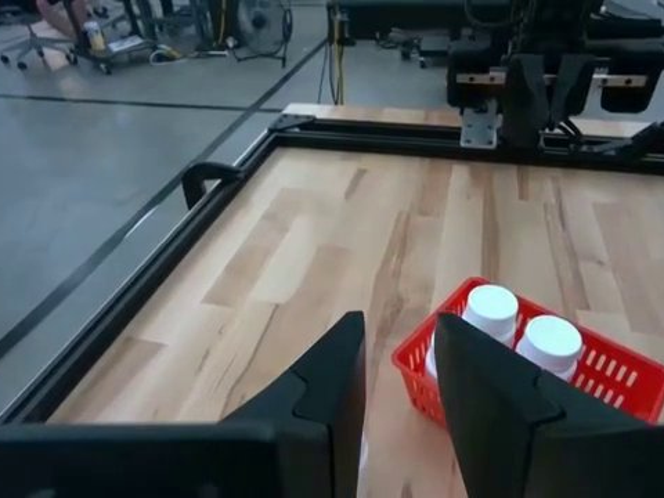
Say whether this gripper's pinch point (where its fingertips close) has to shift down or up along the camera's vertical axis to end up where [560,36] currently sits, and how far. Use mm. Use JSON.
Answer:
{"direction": "up", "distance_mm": 218}

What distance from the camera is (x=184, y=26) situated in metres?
4.218

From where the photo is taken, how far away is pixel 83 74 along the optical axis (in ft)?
13.430

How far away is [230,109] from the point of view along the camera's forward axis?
10.572ft

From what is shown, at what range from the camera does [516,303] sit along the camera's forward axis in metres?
0.313

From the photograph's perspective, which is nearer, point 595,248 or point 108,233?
point 595,248

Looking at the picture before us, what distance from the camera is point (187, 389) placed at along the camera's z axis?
0.366 metres

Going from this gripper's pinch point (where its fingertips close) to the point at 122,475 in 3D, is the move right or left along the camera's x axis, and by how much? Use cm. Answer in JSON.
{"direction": "left", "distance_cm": 3.4}

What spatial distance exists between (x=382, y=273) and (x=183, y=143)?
8.697 feet

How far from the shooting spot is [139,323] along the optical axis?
0.430 meters

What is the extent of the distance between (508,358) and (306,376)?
3.5cm

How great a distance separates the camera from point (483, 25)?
41.4 centimetres

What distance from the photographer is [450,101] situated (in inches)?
18.08

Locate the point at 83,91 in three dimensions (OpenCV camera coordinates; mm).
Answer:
(-1995, -1264, 3726)

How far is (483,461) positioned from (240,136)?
2939mm

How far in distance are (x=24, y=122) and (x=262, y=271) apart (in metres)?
3.620

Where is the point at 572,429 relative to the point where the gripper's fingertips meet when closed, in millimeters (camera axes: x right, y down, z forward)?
(12, 2, -55)

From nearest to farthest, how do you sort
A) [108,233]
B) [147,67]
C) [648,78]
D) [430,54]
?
[648,78] < [108,233] < [430,54] < [147,67]

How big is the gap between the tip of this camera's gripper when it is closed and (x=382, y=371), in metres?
0.269

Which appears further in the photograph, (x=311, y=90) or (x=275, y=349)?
(x=311, y=90)

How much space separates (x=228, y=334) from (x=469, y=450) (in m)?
0.353

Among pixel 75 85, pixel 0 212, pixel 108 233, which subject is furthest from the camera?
pixel 75 85

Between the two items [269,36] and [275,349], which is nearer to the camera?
[275,349]

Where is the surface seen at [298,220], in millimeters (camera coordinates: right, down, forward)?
(-40, -34, 546)

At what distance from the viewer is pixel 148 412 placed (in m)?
0.352

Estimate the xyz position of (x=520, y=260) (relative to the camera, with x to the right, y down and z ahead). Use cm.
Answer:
(19.9, 1.2, 45.8)

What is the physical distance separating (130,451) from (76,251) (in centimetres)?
228.1
